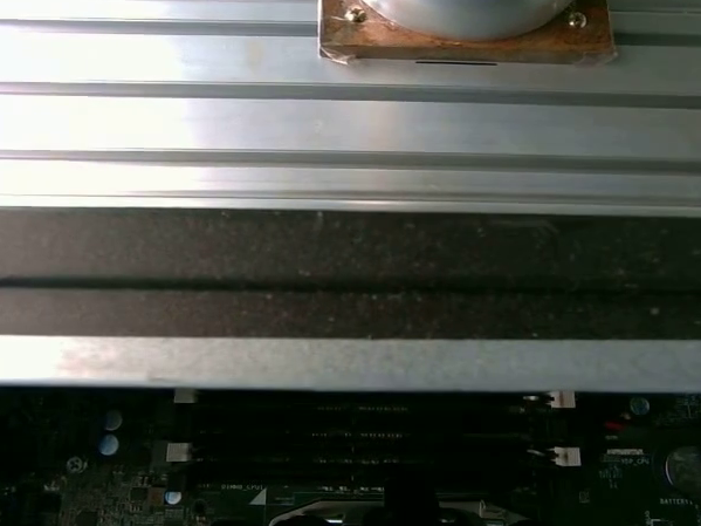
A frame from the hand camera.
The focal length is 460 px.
- the spot at <468, 11> distance from lens: 232mm
- range to the spot at <373, 412>: 185mm
- the spot at <681, 76> depth value: 253mm
- the spot at <107, 86>/the spot at <449, 326> farther from lens: The spot at <107, 86>
- depth to the spot at <334, 185>: 234mm
- the spot at <57, 130> camera range: 240mm
- Euclidean the spot at <57, 130>–the spot at <373, 412>: 214mm
